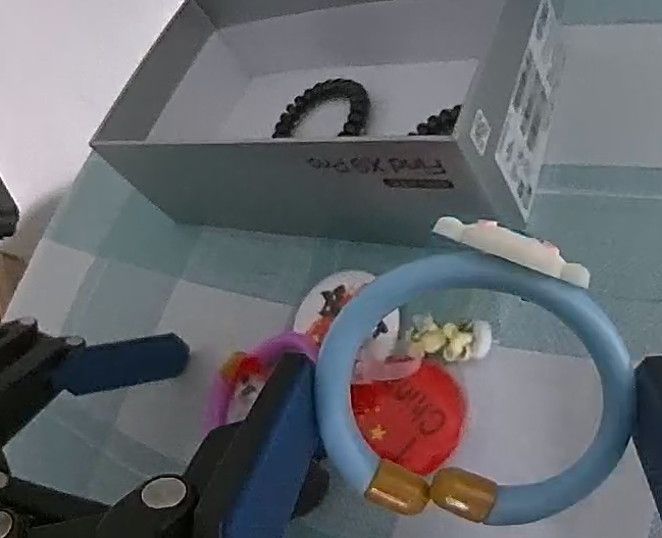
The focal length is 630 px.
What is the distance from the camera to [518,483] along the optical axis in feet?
0.552

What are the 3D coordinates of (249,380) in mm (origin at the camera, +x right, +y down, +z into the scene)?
(-29, 38, 216)

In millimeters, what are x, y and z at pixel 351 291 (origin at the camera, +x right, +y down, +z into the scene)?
(7, 8, 224)

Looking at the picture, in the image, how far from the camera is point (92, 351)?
0.227 meters

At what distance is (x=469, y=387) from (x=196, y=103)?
204 mm

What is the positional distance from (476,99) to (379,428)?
0.104m

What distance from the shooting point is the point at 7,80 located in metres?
0.928

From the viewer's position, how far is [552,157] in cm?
21.5

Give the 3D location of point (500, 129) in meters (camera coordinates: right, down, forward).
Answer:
(0.051, -0.042, 0.181)

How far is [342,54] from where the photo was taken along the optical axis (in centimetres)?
29.2

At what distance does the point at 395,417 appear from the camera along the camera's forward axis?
192mm

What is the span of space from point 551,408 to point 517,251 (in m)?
0.089

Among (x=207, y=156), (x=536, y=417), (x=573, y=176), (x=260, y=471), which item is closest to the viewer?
(x=260, y=471)

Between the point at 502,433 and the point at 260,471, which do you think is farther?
the point at 502,433

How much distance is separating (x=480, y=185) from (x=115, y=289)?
206 millimetres

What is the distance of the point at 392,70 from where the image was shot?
280mm

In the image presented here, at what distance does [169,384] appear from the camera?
0.848 ft

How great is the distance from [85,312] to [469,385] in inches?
8.28

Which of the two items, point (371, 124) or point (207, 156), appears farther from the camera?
point (371, 124)

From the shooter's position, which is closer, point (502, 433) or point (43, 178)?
point (502, 433)

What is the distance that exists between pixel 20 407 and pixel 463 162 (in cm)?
16.4

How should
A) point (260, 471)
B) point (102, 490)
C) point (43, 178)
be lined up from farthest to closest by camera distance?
point (43, 178)
point (102, 490)
point (260, 471)

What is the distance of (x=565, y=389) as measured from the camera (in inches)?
6.84
